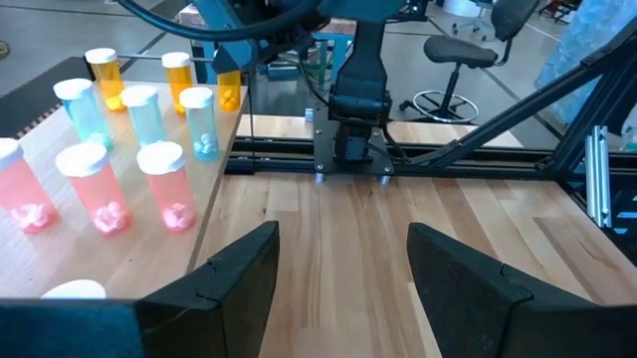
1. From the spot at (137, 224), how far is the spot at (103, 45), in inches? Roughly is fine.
160
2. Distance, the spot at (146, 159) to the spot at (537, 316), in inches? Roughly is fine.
8
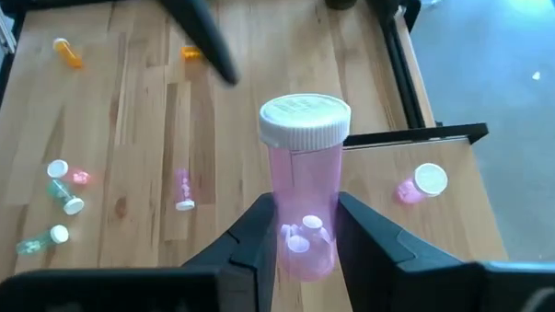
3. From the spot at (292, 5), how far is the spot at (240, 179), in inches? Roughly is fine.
15
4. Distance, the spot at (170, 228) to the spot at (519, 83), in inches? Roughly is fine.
68
